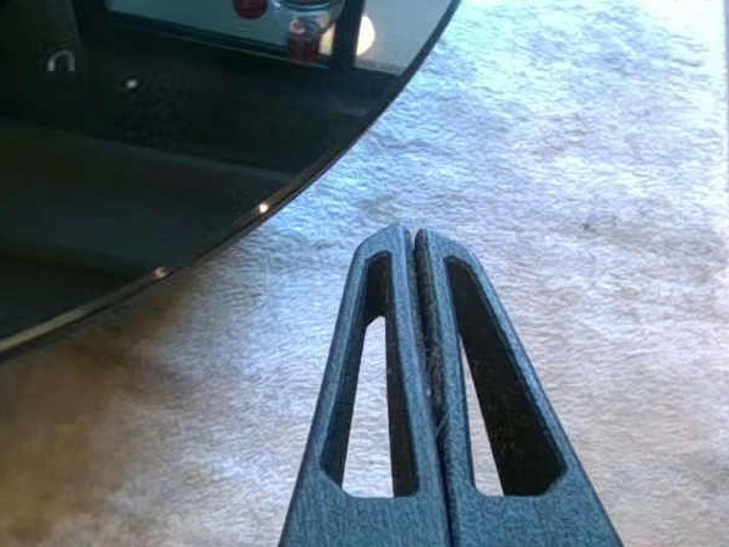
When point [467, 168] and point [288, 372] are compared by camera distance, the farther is point [467, 168].
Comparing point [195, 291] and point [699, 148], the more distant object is point [699, 148].
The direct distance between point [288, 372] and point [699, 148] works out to 62 cm.
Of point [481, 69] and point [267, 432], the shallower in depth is point [267, 432].
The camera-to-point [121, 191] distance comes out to 40 cm.
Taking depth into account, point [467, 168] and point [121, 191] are 63 cm apart.
